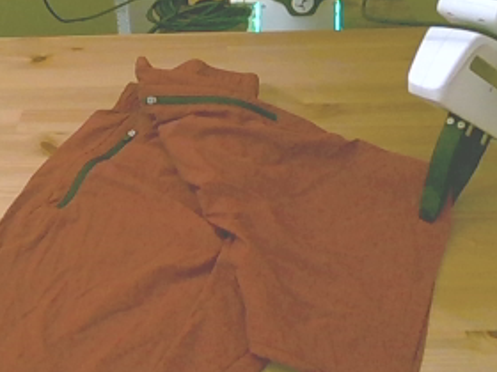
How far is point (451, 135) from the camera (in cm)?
64.9
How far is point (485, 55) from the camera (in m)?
0.623
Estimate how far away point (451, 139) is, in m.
0.649
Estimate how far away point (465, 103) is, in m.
0.619
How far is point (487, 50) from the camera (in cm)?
61.6
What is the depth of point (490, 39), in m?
0.603
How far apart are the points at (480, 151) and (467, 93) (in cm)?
8.2
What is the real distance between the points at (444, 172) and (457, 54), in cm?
12.4
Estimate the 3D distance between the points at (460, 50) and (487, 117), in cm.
9.4
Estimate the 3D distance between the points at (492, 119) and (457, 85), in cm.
7.6
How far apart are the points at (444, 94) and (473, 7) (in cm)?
8.0
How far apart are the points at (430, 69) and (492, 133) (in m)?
0.127
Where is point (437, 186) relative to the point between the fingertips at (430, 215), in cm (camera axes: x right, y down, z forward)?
0.2, -2.9, -1.3
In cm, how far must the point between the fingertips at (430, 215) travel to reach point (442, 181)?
3.9
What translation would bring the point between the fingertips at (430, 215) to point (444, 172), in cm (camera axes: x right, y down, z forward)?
0.8, -4.3, -1.7
